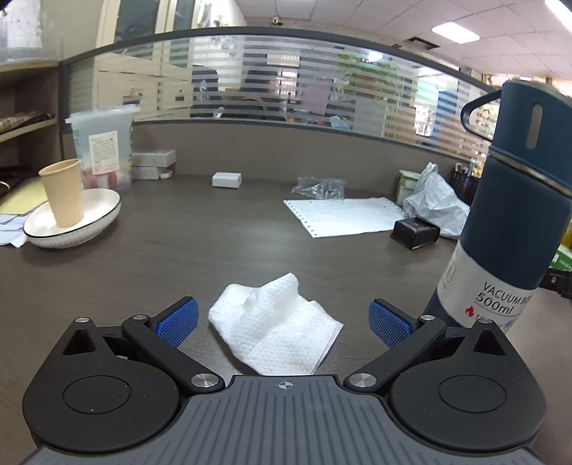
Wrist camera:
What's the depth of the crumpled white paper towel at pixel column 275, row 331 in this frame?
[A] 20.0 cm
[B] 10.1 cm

[A] 20.0 cm

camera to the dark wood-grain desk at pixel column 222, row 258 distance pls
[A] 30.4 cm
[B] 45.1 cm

[A] 30.4 cm

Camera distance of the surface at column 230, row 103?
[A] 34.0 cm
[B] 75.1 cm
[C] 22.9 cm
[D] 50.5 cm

[D] 50.5 cm

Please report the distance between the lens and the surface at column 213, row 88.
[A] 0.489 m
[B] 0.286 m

[A] 0.489 m

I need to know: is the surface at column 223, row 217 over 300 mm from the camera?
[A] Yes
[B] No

[A] Yes

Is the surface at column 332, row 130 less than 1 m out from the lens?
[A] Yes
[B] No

[A] Yes

